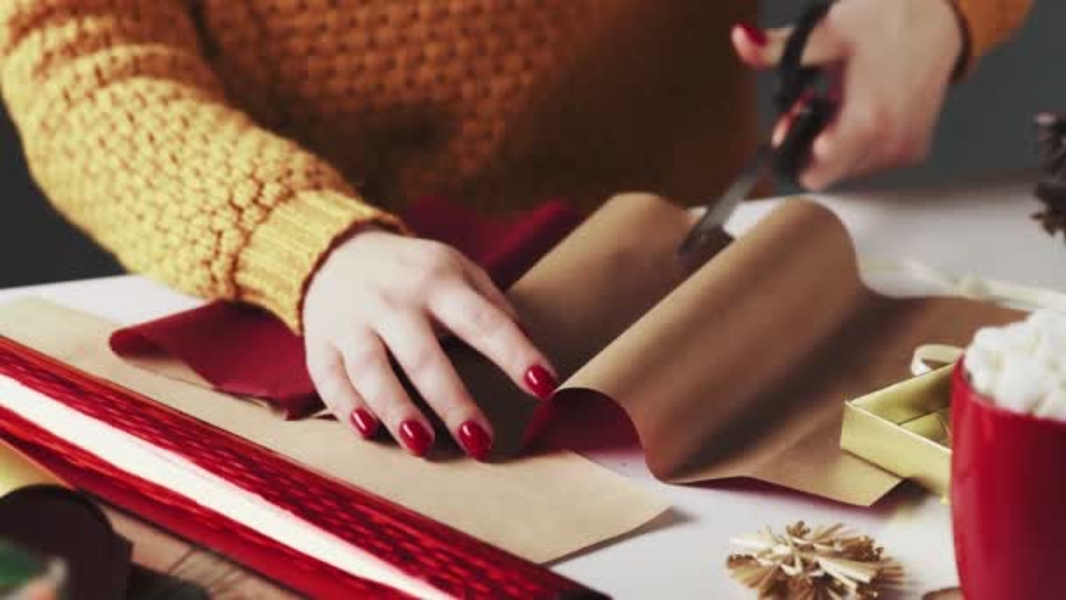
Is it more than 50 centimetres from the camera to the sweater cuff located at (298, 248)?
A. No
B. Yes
B.

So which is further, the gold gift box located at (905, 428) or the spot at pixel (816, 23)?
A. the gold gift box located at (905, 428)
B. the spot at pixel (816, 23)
B.

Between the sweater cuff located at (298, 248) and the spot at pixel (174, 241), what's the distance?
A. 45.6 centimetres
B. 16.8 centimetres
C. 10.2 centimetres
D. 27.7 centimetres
C.

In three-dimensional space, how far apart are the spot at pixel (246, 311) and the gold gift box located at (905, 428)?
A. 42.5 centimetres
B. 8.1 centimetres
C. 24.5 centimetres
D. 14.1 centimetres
A.

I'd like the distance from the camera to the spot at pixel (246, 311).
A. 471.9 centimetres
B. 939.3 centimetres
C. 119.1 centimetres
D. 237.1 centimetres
C.

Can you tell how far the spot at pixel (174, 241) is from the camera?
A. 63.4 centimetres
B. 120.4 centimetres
B.

